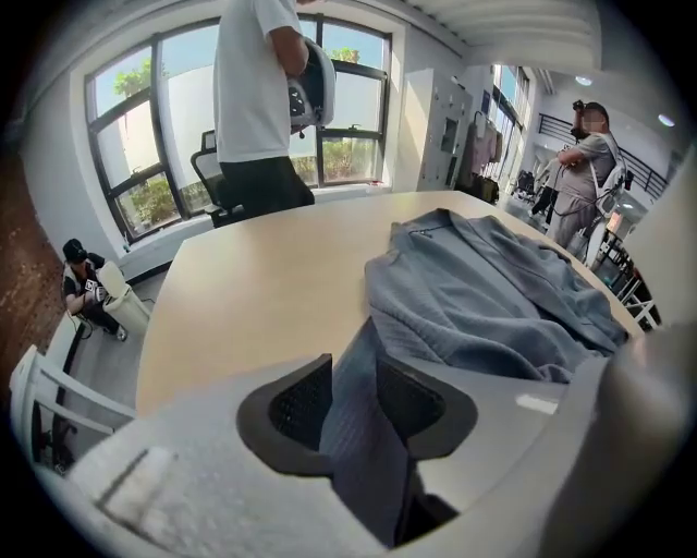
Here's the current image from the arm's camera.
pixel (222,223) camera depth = 103.5 cm
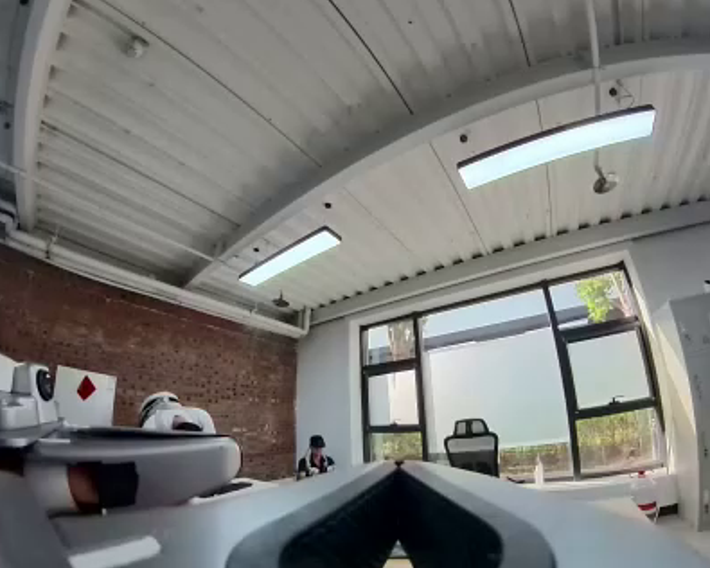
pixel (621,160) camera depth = 144.2 cm
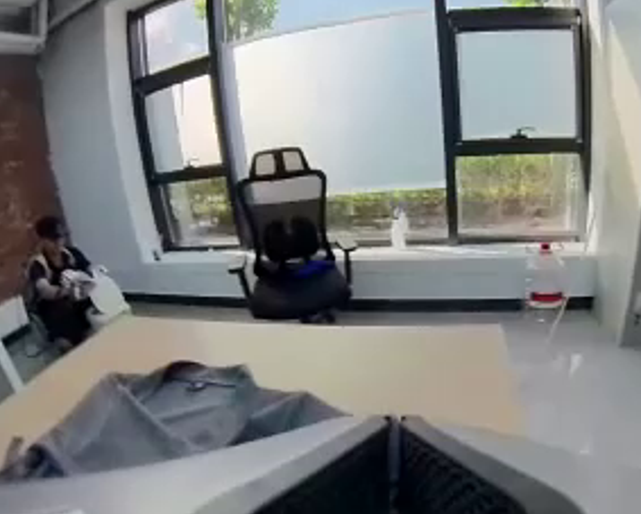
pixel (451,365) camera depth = 52.5 cm
